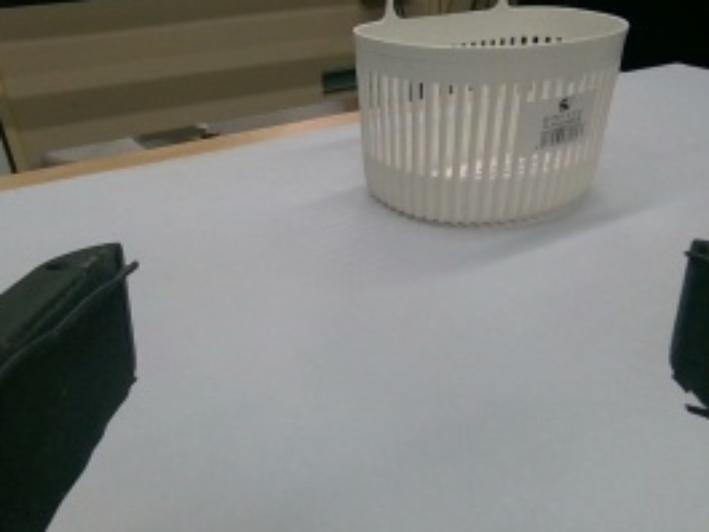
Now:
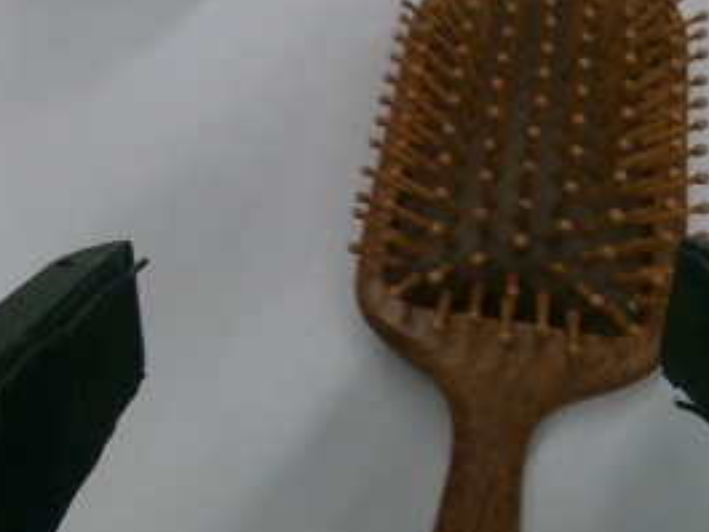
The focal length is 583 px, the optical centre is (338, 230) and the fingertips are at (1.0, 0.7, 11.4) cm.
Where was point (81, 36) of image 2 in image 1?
[402, 252]
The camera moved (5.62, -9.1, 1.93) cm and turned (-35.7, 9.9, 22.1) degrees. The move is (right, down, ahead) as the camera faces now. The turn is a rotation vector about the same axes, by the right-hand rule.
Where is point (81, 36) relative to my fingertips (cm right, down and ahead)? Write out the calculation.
In image 1: (402, 252)
Lens distortion: small
Without the rotation = (402, 252) rotated by (35.7, -9.9, -22.1) degrees = (225, -157)
Disparity in y = -157 − 36 = -193 px
Pixels from centre = -157 − 230 = -387 px
Depth = (focal length × move down − pixels from centre × move ahead) / disparity = (583 × (-9.1) − (-387) × 1.93) / (-193) = (-5305.3 − (-746.91)) / (-193) = -4558.39 / (-193) = 23.6 cm
Right of the camera = (x − centre x) × depth / focal length = (81 − 338) × 23.6 / 583 = -10.4 cm
Down from the camera = (y − centre y) × depth / focal length = (36 − 230) × 23.6 / 583 = -7.9 cm
From the fingertips = (right, down, depth) − fingertips = (-10.4, -7.9, 23.6) − (1.0, 0.7, 11.4) = (-11.4, -8.6, 12.2) cm
Would closing now pinch that exact spot? no
